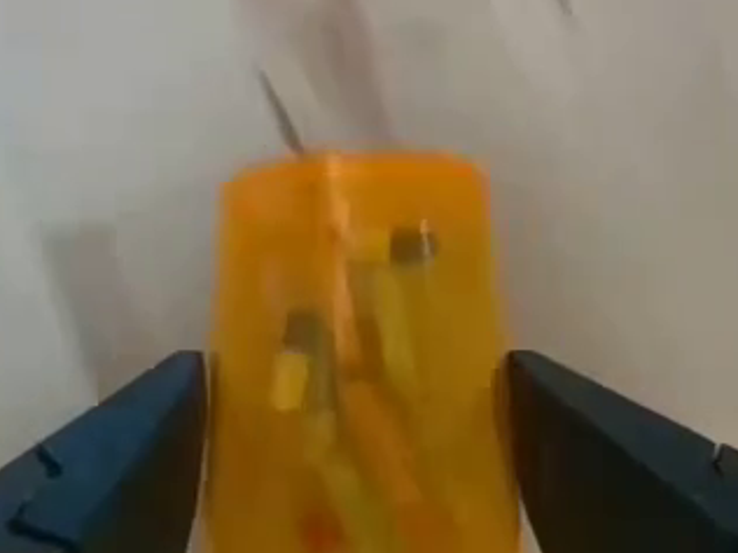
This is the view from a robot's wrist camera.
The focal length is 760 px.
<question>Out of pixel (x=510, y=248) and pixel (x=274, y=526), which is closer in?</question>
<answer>pixel (x=274, y=526)</answer>
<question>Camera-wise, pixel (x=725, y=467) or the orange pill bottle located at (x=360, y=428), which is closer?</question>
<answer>pixel (x=725, y=467)</answer>
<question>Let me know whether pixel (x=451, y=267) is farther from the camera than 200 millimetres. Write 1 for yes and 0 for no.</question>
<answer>0</answer>
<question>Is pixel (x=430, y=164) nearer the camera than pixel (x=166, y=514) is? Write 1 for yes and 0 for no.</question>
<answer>0</answer>
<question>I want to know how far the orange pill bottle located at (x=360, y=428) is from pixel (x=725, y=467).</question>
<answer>40 millimetres</answer>
